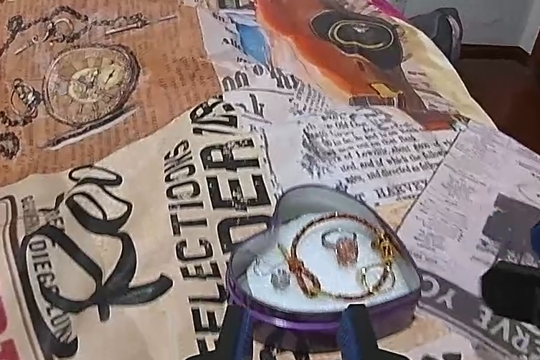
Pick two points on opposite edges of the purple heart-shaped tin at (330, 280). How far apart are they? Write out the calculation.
Actual span ≈ 9.1 cm
Opposite edges: (268, 225), (392, 334)
Span in the image = √((392 - 268)² + (334 - 225)²) = 165 px
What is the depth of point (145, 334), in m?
0.209
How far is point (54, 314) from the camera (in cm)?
23.2
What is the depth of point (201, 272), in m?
0.248
